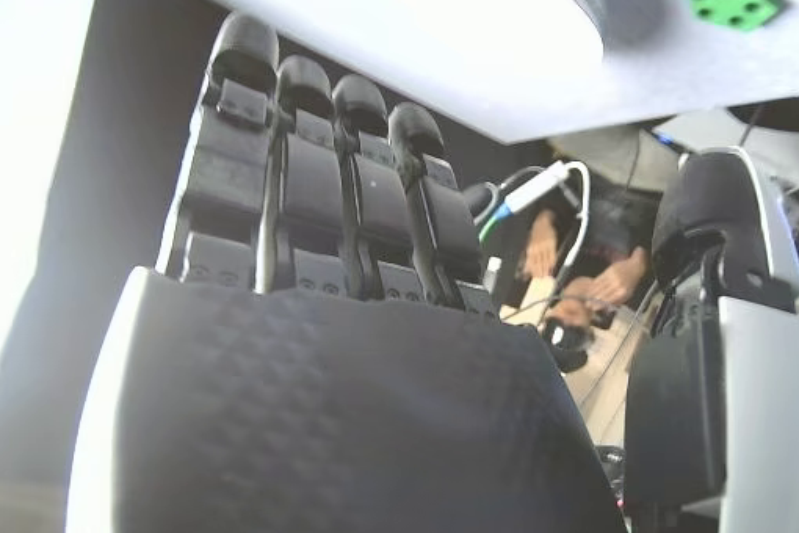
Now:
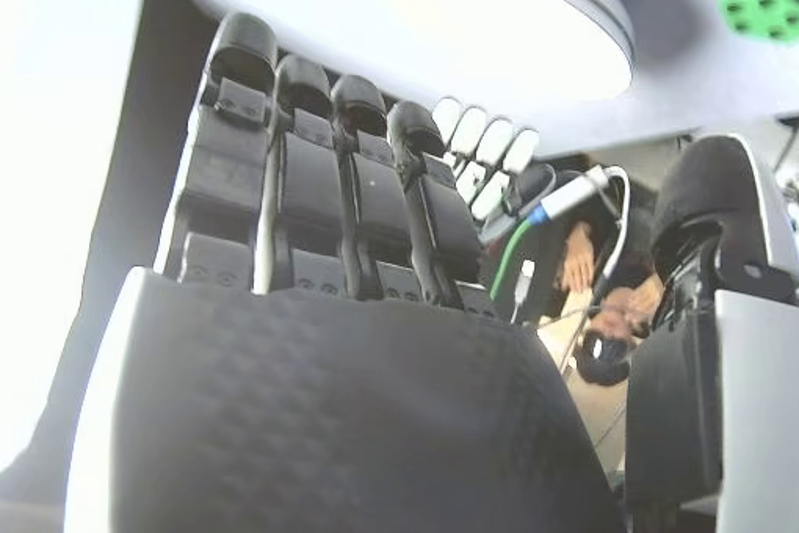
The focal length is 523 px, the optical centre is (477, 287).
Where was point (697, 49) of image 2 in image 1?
[664, 34]
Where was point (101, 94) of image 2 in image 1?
[58, 53]
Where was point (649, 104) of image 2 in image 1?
[616, 90]
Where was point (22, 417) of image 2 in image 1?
out of view
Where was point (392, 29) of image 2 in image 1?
[365, 2]
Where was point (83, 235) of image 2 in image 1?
[35, 199]
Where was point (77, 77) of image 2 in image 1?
[33, 33]
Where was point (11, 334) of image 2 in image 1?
out of view
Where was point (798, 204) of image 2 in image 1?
hidden
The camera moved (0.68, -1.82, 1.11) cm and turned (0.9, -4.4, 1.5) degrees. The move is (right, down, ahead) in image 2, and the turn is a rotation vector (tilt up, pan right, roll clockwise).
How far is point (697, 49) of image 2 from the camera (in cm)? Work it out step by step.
Match in image 1: (664, 34)
Lens distortion: small
With the camera's turn undone = (664, 34) rotated by (-0.9, 4.4, -1.5) degrees = (702, 31)
Disparity in y = 31 - 49 = -18 px
Pixels from centre = 31 - 287 = -256 px
Depth = (focal length * move down - pixels from centre * move ahead) / disparity = (523 * (-1.82) - (-256) * 1.11) / (-18) = (-951.86 - (-284.16)) / (-18) = -667.7 / (-18) = 37.1 cm
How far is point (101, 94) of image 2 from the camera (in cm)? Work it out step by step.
Match in image 1: (58, 53)
Lens distortion: too large to triangulate
Depth ~ 61.9 cm
